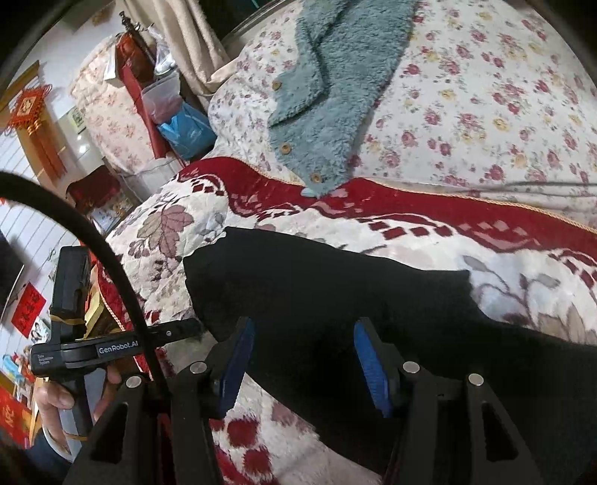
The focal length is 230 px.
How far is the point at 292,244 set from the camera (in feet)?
0.823

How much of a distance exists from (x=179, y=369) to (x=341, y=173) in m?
0.416

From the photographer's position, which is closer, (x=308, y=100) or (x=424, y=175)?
(x=424, y=175)

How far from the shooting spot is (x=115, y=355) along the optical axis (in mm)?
119

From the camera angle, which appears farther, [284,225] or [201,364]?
[284,225]

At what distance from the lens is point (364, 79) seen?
1.025 feet

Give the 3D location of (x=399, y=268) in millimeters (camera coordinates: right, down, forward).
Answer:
(87, 3, 189)

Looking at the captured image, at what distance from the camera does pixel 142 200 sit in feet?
3.999

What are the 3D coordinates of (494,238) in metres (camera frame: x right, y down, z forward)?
(0.230, -0.031, 0.199)

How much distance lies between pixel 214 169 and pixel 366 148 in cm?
39.9

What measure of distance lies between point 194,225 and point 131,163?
1.190 m

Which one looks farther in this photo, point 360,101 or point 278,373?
point 360,101

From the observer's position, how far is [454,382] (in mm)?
65

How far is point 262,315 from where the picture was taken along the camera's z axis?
196 millimetres

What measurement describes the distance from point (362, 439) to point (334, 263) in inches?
6.01

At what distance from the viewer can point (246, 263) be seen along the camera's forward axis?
0.246 m

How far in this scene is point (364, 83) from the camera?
1.033ft

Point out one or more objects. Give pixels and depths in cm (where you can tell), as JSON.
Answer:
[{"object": "cable", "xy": [111, 269]}, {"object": "blue bag", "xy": [186, 130], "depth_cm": 78.7}]
